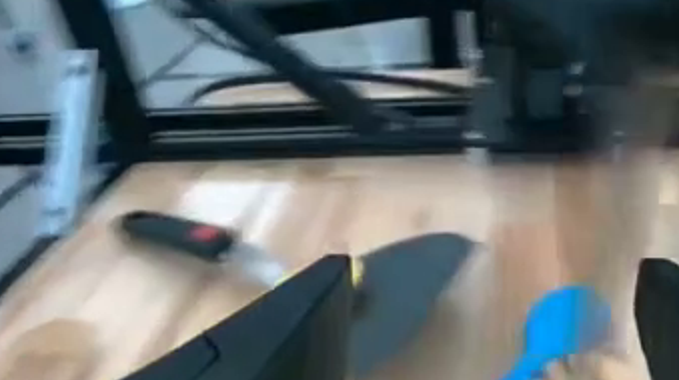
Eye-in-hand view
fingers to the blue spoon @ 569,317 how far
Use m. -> approx. 0.260 metres
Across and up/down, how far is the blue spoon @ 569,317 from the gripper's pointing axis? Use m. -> 0.062 metres right / 0.142 metres down
